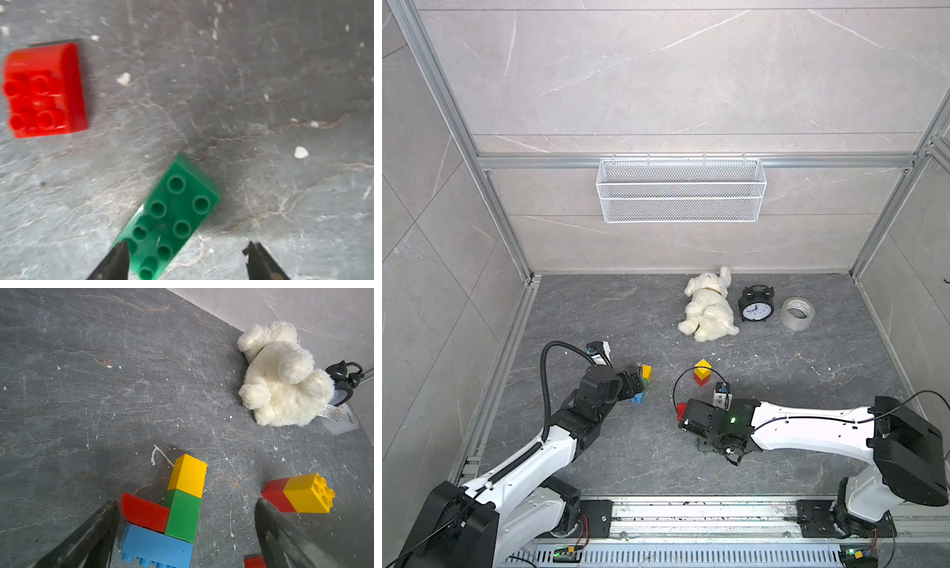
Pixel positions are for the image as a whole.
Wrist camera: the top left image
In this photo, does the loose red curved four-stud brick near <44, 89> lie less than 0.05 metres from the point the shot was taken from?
no
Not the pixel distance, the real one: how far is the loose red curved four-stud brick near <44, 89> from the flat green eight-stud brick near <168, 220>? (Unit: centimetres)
8.9 centimetres
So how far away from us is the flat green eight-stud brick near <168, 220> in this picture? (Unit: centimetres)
10.7 centimetres
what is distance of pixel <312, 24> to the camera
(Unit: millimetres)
110 millimetres
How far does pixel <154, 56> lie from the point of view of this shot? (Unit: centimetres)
11.9 centimetres
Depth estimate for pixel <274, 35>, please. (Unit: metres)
0.112 metres
